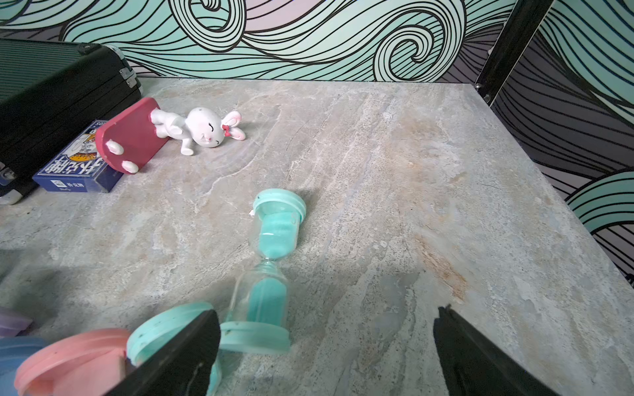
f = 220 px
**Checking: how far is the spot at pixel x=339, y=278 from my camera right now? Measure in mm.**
around 183 mm

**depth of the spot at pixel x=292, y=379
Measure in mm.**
around 143 mm

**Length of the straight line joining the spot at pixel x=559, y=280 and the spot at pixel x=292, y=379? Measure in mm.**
around 230 mm

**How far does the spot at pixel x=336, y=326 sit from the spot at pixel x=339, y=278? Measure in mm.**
around 33 mm

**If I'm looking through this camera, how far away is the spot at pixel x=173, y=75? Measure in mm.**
around 415 mm

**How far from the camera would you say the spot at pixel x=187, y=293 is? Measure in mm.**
around 172 mm

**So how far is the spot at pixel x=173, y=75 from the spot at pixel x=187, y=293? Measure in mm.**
around 409 mm

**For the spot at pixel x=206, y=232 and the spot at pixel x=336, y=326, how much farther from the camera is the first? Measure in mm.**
around 42 mm

